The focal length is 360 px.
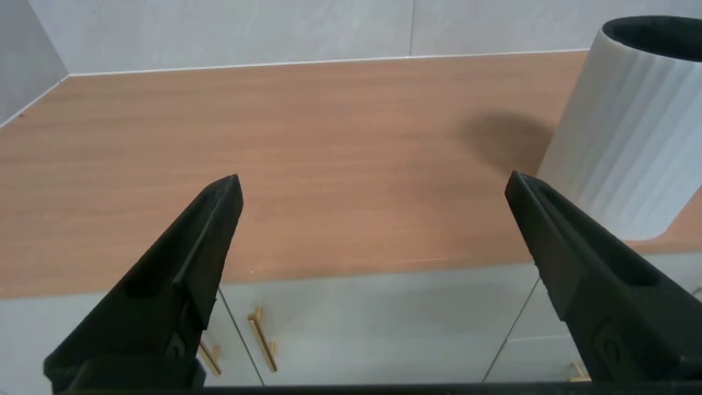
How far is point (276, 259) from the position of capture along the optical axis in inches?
15.80

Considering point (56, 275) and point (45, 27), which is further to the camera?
point (45, 27)

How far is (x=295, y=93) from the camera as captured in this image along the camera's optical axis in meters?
0.710

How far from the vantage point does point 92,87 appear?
746 millimetres

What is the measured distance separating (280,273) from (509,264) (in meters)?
0.255

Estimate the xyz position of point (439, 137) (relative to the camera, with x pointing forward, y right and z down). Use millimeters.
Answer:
(587, 146, -108)

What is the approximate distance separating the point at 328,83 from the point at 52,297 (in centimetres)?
57.2

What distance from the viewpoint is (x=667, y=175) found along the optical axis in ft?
1.147

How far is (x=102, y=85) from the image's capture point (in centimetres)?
75.5

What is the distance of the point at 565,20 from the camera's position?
2.695ft

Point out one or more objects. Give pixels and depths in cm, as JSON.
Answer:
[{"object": "holder", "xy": [635, 121], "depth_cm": 33.8}]

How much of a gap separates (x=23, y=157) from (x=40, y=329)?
308 millimetres

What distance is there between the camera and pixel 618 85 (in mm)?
341

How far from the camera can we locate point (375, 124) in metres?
0.617

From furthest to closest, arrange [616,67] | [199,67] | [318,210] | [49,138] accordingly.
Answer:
[199,67], [49,138], [318,210], [616,67]

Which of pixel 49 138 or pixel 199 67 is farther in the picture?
pixel 199 67

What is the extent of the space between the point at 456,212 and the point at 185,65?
69.5 centimetres

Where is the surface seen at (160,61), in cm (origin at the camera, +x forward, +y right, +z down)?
(79.1, -42.5, -31.7)
